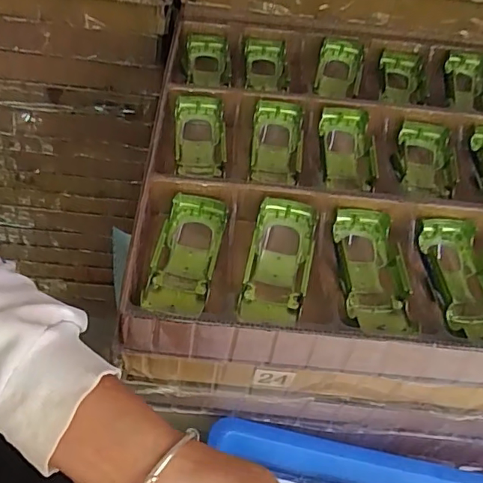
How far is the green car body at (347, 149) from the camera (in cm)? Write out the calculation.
Endpoints: (343, 107), (351, 190)
True span ≈ 9.0 cm
Span in pixels = √((351 − 343)² + (190 − 107)²) = 83 px
Focal length ≈ 510 px
Depth = focal length × true span / span in pixels = 510 × 9.0 / 83 = 55.3 cm
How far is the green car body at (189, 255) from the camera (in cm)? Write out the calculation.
Endpoints: (202, 196), (170, 313)
True span ≈ 10.8 cm
Span in pixels = √((202 − 170)² + (313 − 196)²) = 121 px
Depth = focal length × true span / span in pixels = 510 × 10.8 / 121 = 45.5 cm
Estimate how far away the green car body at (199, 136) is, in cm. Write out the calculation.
Endpoints: (199, 95), (199, 176)
True span ≈ 8.8 cm
Span in pixels = 176 − 95 = 81 px
Depth = focal length × true span / span in pixels = 510 × 8.8 / 81 = 55.4 cm
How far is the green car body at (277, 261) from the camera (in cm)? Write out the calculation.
Endpoints: (293, 200), (265, 324)
True span ≈ 11.2 cm
Span in pixels = √((293 − 265)² + (324 − 200)²) = 127 px
Depth = focal length × true span / span in pixels = 510 × 11.2 / 127 = 45.0 cm
